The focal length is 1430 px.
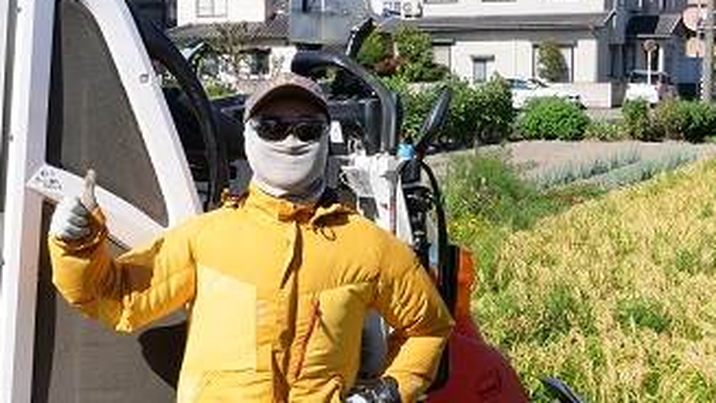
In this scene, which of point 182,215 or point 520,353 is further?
point 520,353

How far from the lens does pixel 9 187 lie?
358cm

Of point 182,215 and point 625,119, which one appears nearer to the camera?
point 182,215

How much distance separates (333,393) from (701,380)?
391 centimetres

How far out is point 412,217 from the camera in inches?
193

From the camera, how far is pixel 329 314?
3.72m

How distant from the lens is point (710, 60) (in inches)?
1796

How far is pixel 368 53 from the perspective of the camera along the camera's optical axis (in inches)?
296

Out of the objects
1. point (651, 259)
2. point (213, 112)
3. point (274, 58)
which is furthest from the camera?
point (651, 259)

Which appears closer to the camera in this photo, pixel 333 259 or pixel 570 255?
pixel 333 259

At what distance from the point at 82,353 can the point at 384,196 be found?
122cm

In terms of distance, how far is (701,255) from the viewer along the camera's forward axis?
11393 mm

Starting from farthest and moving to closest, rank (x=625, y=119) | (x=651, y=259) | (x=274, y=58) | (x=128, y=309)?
1. (x=625, y=119)
2. (x=651, y=259)
3. (x=274, y=58)
4. (x=128, y=309)

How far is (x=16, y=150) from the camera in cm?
359

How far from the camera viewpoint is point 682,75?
69068mm

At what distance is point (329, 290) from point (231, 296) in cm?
26

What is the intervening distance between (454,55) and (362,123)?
55178 mm

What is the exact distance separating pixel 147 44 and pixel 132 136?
0.33 metres

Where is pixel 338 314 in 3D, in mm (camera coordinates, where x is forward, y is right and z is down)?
(3735, -52, 296)

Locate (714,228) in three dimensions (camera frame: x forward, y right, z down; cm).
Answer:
(1306, 325, 25)

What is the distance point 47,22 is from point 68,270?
674 mm

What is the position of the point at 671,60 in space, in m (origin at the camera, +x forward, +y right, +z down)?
(66.51, 14.48, -6.52)

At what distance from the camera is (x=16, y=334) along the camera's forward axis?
359 centimetres
